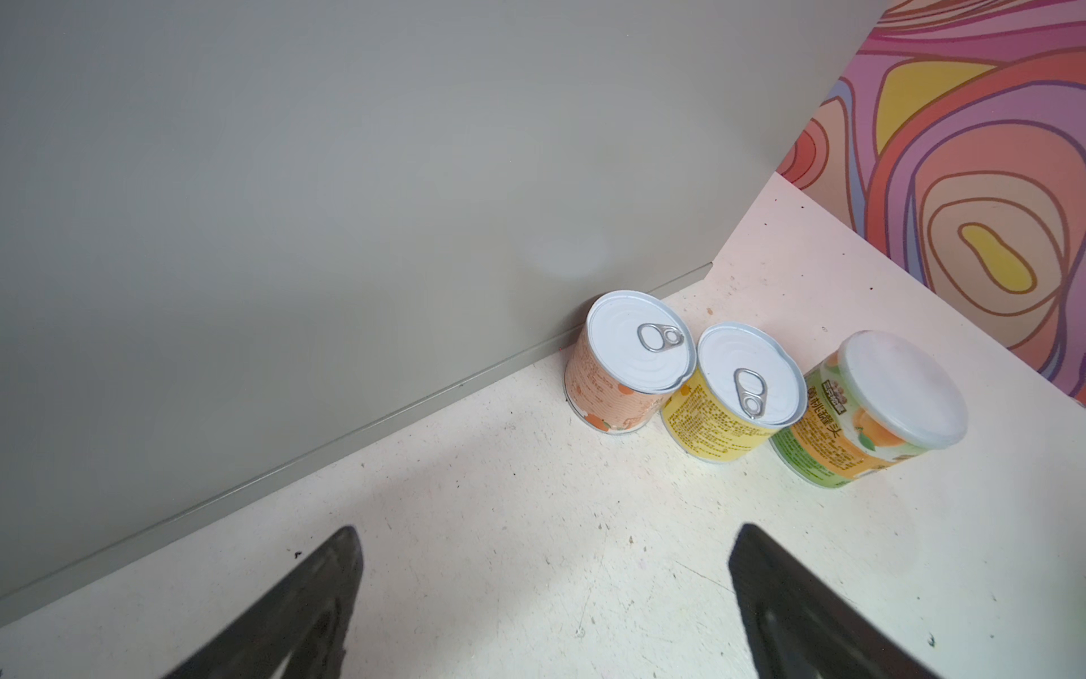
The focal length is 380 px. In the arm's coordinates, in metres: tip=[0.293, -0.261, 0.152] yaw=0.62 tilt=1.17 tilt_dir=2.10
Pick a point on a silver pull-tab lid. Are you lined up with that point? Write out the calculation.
Silver pull-tab lid: at (669, 340)
Spot straight below the gripper: (487, 616)
Offset right in the picture ≈ 0.101 m
Offset up in the picture ≈ 0.137 m
Picture right, in the arm's axes = (cos(yaw), sin(yaw)) = (cos(0.62), sin(0.62)) = (0.814, 0.581)
Picture up, in the arm's axes = (-sin(yaw), cos(yaw)) = (-0.581, 0.814)
Move = offset right × picture right + offset up × picture up = 0.101 × (0.814, 0.581) + 0.137 × (-0.581, 0.814) = (0.003, 0.170) m
New position = tip + move = (0.293, -0.261) + (0.003, 0.170) = (0.296, -0.091) m
Distance to move = √(0.003² + 0.170²) = 0.170 m
Lined up (within 0.02 m)? 0.170 ≥ 0.02, so no
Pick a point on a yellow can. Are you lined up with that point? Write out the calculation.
Yellow can: at (741, 399)
Spot straight below the gripper: (487, 616)
Offset right in the picture ≈ 0.142 m
Offset up in the picture ≈ 0.100 m
Picture right, in the arm's axes = (cos(yaw), sin(yaw)) = (cos(0.62), sin(0.62)) = (0.814, 0.581)
Picture up, in the arm's axes = (-sin(yaw), cos(yaw)) = (-0.581, 0.814)
Move = offset right × picture right + offset up × picture up = 0.142 × (0.814, 0.581) + 0.100 × (-0.581, 0.814) = (0.057, 0.164) m
New position = tip + move = (0.293, -0.261) + (0.057, 0.164) = (0.350, -0.097) m
Distance to move = √(0.057² + 0.164²) = 0.174 m
Lined up (within 0.02 m)? 0.174 ≥ 0.02, so no
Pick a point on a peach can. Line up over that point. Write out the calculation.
Peach can: at (635, 352)
Spot straight below the gripper: (487, 616)
Offset right in the picture ≈ 0.075 m
Offset up in the picture ≈ 0.124 m
Picture right, in the arm's axes = (cos(yaw), sin(yaw)) = (cos(0.62), sin(0.62)) = (0.814, 0.581)
Picture up, in the arm's axes = (-sin(yaw), cos(yaw)) = (-0.581, 0.814)
Move = offset right × picture right + offset up × picture up = 0.075 × (0.814, 0.581) + 0.124 × (-0.581, 0.814) = (-0.011, 0.145) m
New position = tip + move = (0.293, -0.261) + (-0.011, 0.145) = (0.282, -0.116) m
Distance to move = √((-0.011)² + 0.145²) = 0.145 m
Already lined up (within 0.02 m)? 0.145 ≥ 0.02, so no
